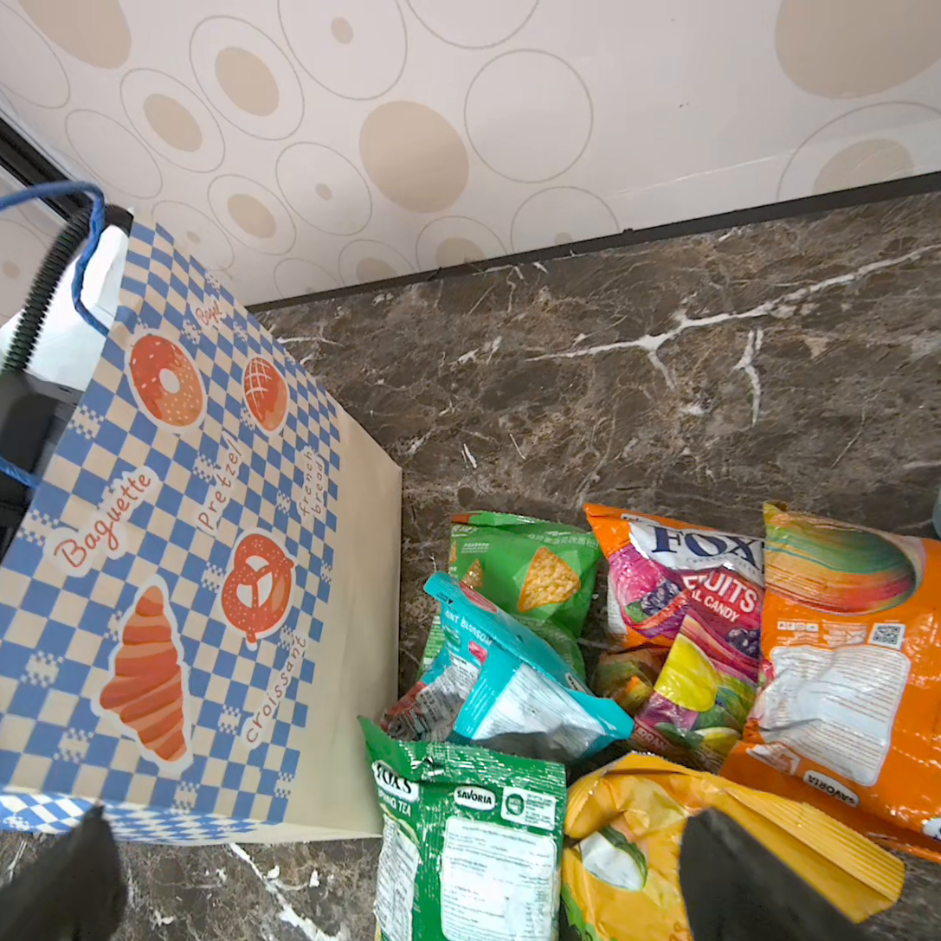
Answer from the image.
<question>If air were blown at the bag at (176, 654) from the photo's middle outward, which way would the bag at (176, 654) be pushed, left or right?</question>
<answer>left</answer>
<question>If the gripper must move away from the orange packet at (909, 716), should it shift right or left in this view?</question>
<answer>left</answer>
